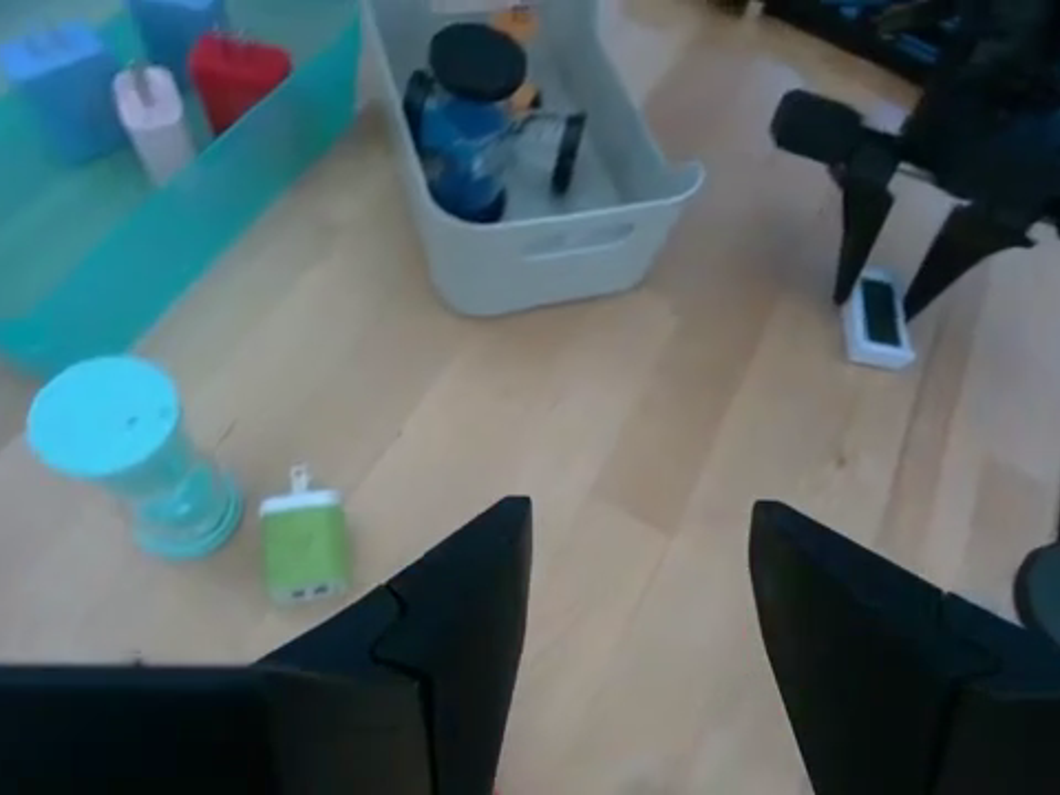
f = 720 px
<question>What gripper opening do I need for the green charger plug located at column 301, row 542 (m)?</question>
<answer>0.033 metres.</answer>
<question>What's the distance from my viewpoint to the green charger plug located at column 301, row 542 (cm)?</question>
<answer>28.5 centimetres.</answer>
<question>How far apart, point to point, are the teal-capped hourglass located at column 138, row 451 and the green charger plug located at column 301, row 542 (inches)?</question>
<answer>3.0 inches.</answer>
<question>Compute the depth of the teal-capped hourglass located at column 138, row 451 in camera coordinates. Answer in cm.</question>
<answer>22.6 centimetres.</answer>
